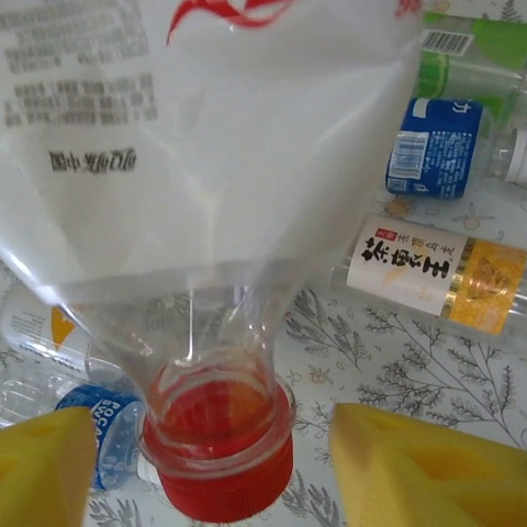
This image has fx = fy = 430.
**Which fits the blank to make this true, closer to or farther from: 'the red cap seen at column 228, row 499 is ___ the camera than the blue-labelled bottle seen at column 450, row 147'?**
closer to

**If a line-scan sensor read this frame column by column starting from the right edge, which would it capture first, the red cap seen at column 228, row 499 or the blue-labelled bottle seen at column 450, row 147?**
the blue-labelled bottle

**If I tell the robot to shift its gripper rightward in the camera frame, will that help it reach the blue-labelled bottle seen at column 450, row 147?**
yes

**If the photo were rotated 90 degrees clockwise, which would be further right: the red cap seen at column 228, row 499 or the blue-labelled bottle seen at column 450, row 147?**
the blue-labelled bottle

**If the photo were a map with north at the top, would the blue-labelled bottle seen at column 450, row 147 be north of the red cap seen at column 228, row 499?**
yes

